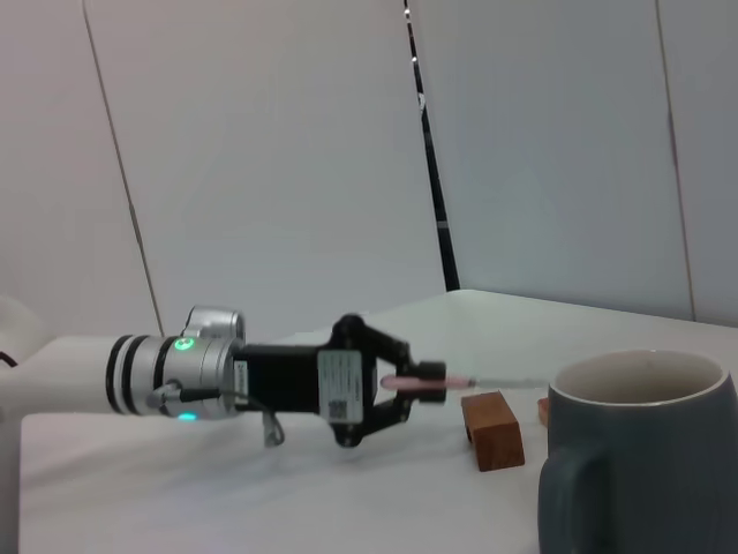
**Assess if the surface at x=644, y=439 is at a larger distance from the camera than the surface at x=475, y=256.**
No

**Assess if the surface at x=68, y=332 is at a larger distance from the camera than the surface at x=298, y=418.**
Yes

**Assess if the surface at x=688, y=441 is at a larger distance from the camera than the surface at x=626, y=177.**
No

